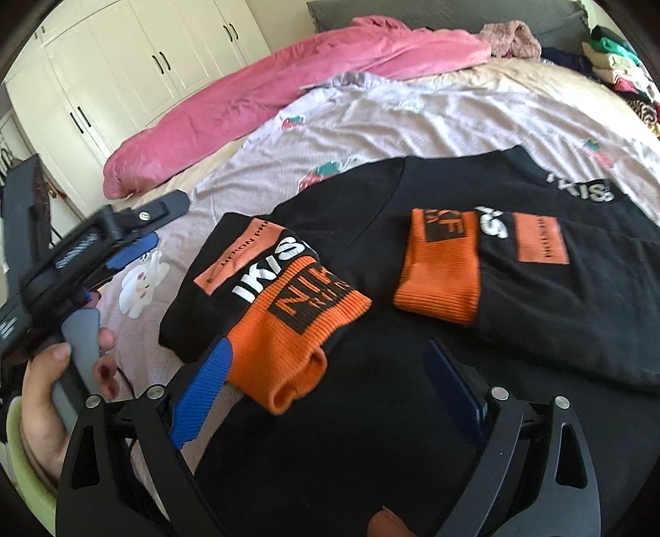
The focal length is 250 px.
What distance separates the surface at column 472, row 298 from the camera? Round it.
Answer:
12 cm
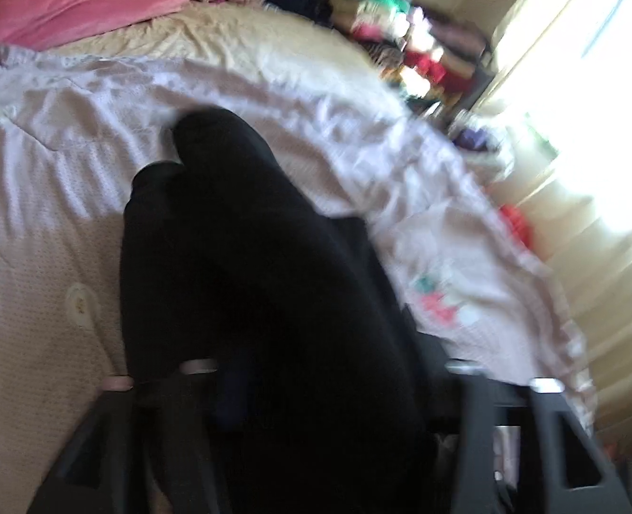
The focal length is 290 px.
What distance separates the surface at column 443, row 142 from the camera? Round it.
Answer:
59 cm
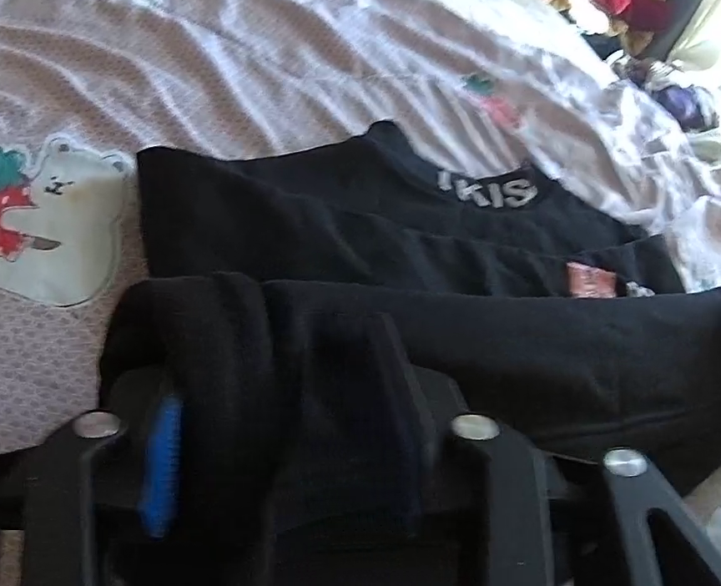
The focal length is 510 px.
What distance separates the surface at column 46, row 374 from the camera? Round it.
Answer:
15 cm
